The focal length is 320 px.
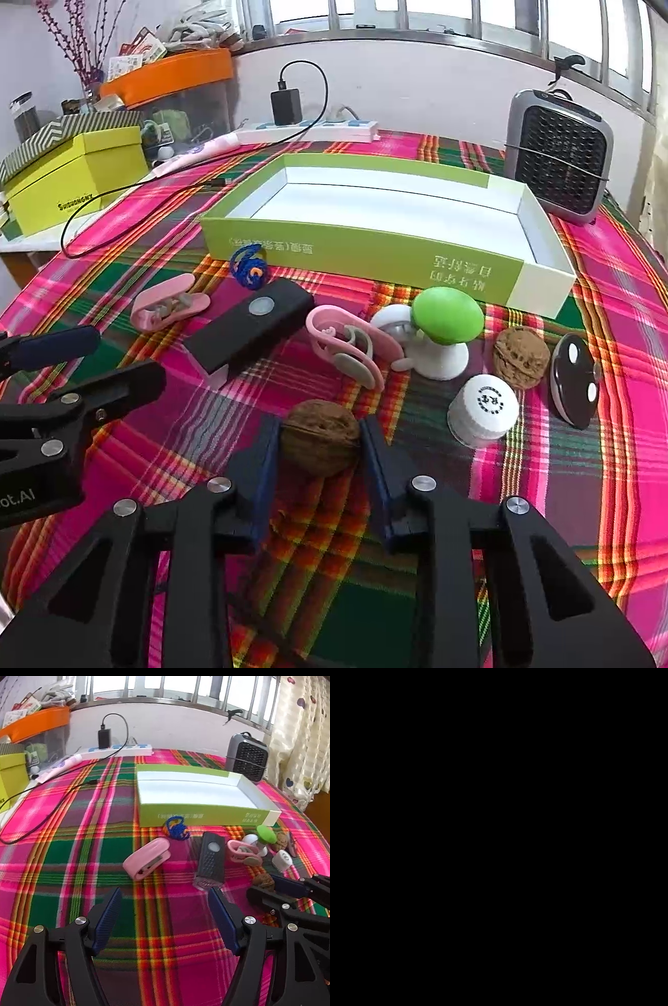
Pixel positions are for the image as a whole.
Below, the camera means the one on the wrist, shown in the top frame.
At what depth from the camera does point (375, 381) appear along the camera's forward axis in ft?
0.42

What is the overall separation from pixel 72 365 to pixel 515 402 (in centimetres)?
25.0

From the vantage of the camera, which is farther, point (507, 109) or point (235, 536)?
point (507, 109)

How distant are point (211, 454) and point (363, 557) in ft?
0.25

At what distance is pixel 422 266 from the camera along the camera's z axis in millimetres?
170

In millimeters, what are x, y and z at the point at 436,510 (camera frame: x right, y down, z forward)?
(25, 42, 65)

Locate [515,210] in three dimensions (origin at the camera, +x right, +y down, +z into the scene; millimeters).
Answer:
(172, -117, 247)

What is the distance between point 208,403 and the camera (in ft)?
0.45

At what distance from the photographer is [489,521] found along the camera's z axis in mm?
63

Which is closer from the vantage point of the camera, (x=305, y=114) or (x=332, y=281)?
(x=332, y=281)

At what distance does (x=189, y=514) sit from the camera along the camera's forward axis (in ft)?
0.20

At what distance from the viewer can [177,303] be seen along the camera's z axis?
168 mm

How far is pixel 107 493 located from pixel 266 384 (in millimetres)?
96

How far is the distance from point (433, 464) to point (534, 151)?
297 millimetres

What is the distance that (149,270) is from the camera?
217 millimetres

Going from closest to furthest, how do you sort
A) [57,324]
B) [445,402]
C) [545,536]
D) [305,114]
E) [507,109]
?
[545,536]
[445,402]
[57,324]
[507,109]
[305,114]

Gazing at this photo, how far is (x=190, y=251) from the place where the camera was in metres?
0.23
